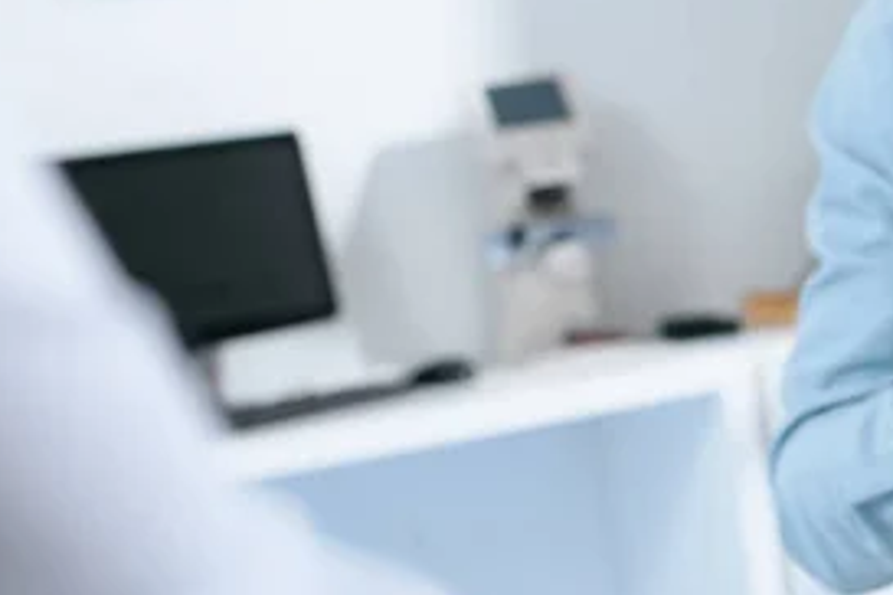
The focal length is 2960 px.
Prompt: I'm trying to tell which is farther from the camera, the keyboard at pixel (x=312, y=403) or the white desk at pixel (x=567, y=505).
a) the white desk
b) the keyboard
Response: a) the white desk

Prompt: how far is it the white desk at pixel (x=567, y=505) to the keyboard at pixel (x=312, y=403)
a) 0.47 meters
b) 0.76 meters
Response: b) 0.76 meters

